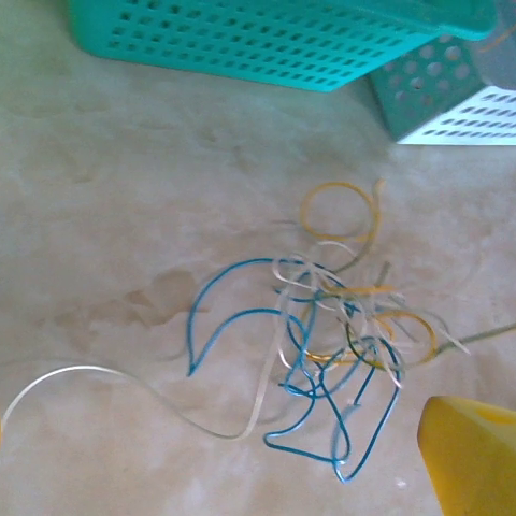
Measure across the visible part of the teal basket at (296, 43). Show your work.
Physical span ≈ 20.5 cm
Edges: (80, 45), (419, 45)
Apparent span = 419 - 80 = 339 px
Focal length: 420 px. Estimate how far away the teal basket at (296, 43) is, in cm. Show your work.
Depth = focal length · physical span / apparent span = 420 · 20.5 / 339 = 25.4 cm
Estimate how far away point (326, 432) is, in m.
0.237
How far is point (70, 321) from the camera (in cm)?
20.1
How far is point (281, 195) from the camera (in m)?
0.277
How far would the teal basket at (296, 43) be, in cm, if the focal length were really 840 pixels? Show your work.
Depth = focal length · physical span / apparent span = 840 · 20.5 / 339 = 50.8 cm
